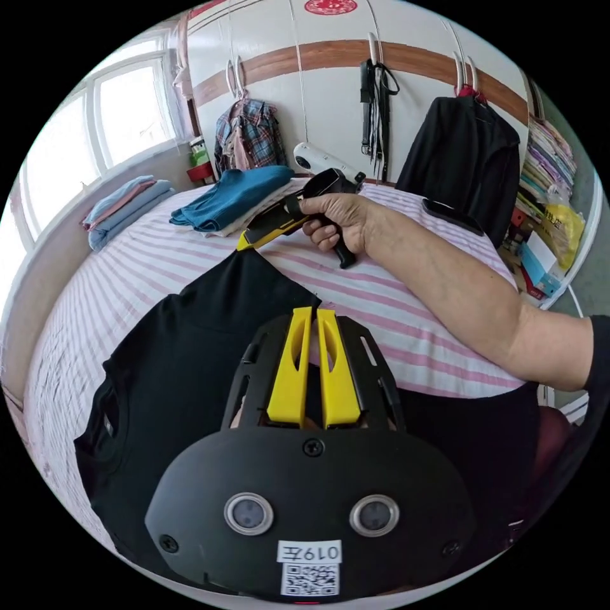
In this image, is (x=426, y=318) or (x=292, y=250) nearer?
(x=426, y=318)

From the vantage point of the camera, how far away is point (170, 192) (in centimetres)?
112.4

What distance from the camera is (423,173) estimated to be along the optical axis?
927mm

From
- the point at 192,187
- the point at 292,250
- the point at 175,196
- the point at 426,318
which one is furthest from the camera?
the point at 192,187

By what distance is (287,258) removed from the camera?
0.307 metres

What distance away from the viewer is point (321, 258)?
0.296 meters

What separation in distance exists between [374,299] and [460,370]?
15.0 centimetres

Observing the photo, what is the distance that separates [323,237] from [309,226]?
28mm

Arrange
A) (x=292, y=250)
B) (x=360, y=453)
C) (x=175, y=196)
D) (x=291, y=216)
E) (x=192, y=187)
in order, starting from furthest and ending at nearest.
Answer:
(x=192, y=187) > (x=175, y=196) > (x=292, y=250) > (x=291, y=216) > (x=360, y=453)

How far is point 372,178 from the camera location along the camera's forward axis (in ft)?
4.182

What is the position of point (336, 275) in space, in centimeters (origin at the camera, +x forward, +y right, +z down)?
(27.1, 4.5, -5.3)

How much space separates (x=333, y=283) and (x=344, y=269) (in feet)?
0.117

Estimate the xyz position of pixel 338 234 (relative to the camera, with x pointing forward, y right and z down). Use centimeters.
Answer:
(27.0, 4.9, -12.0)

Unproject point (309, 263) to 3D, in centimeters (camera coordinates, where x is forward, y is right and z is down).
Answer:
(29.3, 0.4, -7.8)

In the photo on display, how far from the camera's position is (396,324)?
212mm

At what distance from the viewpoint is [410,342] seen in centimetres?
19.6

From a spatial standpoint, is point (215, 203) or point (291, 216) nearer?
point (291, 216)

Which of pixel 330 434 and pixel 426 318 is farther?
pixel 426 318

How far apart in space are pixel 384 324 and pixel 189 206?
2.682 feet

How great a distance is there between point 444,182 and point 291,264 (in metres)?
1.455

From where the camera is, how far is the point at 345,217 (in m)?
0.228

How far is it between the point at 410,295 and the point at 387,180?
1.603 meters

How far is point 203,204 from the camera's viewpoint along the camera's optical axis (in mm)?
544
